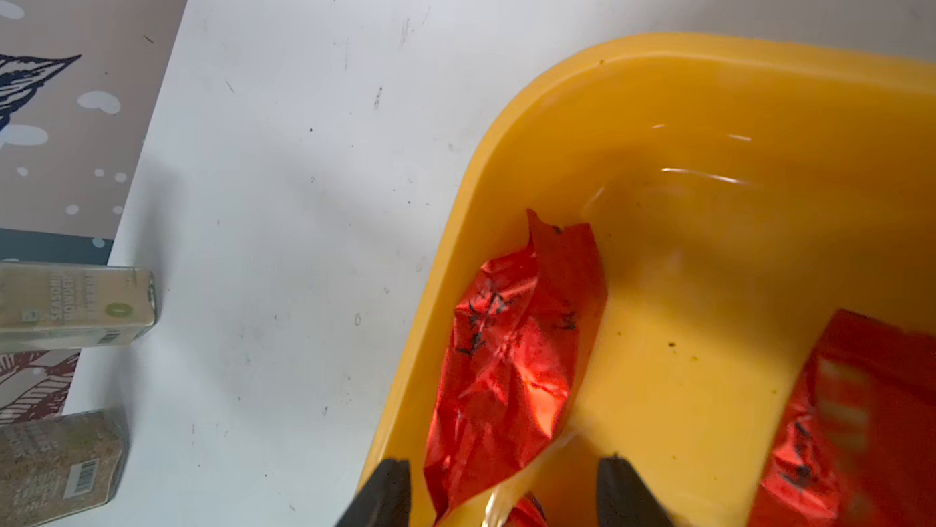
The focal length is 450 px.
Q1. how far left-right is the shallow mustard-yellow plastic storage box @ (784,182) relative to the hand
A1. Should be 9.0 cm right.

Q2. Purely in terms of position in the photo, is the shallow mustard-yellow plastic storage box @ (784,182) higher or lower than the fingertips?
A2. In the photo, the shallow mustard-yellow plastic storage box @ (784,182) appears higher than the fingertips.

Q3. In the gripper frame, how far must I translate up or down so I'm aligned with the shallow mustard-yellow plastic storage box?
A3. Roughly 3.5 cm up.

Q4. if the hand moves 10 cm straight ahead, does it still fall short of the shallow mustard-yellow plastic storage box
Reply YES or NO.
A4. NO

